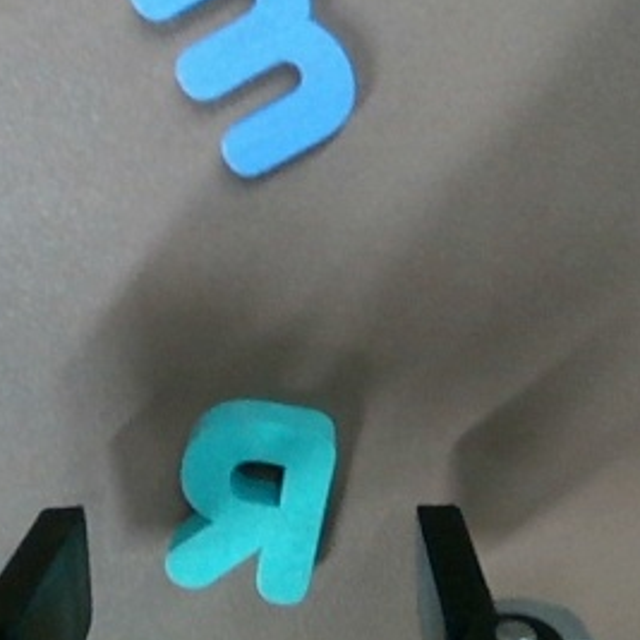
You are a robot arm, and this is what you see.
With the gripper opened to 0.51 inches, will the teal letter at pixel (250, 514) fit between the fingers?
No.
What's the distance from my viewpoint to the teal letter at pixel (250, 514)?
6.4 inches.
